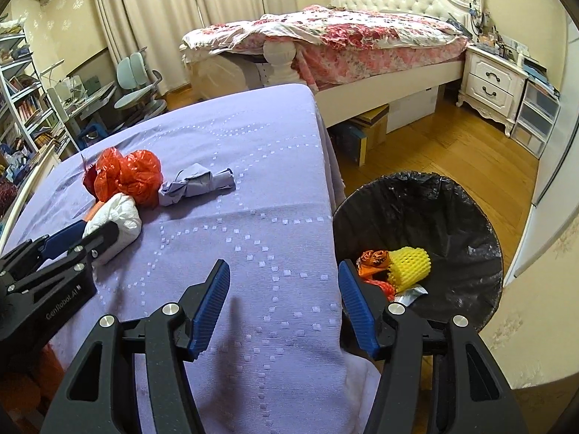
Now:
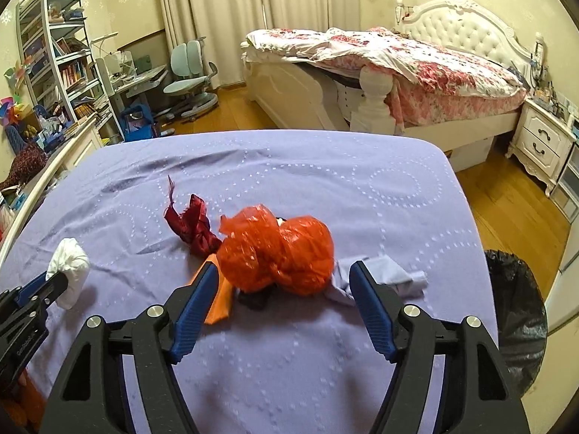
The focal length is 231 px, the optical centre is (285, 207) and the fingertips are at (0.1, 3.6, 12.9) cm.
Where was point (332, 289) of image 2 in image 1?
[160, 196]
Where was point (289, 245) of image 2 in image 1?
[122, 165]
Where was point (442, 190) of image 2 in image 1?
[284, 114]
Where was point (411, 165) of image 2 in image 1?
[263, 104]
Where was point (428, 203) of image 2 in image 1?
[266, 125]
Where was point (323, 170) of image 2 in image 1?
[191, 127]
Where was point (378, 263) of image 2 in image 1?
[188, 169]
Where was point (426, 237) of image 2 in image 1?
[252, 149]
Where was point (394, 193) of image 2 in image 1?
[238, 127]
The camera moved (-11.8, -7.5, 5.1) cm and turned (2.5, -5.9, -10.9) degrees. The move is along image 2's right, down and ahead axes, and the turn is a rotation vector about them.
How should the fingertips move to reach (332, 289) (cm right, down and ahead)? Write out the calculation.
In image 1: (160, 196)
Lens distortion: too large to triangulate
Estimated depth ≈ 14.0 cm
Right of the camera ≈ 3.1 cm
Down from the camera ≈ 5.3 cm
From the fingertips = (right, down, depth) - fingertips = (3.1, 5.3, 14.0) - (0.1, 3.6, 12.9) = (3.0, 1.7, 1.1) cm
Is that point where the fingertips would close? no
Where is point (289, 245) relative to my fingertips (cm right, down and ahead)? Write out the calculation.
In image 1: (122, 165)
Lens distortion: too large to triangulate
Estimated depth ≈ 12.8 cm
Right of the camera = (x - centre x) * depth / focal length = (289 - 285) * 12.8 / 231 = 0.2 cm
Down from the camera = (y - centre y) * depth / focal length = (245 - 207) * 12.8 / 231 = 2.1 cm
From the fingertips = (right, down, depth) - fingertips = (0.2, 2.1, 12.8) - (0.1, 3.6, 12.9) = (0.1, -1.5, -0.1) cm
Is that point where the fingertips would close? maybe
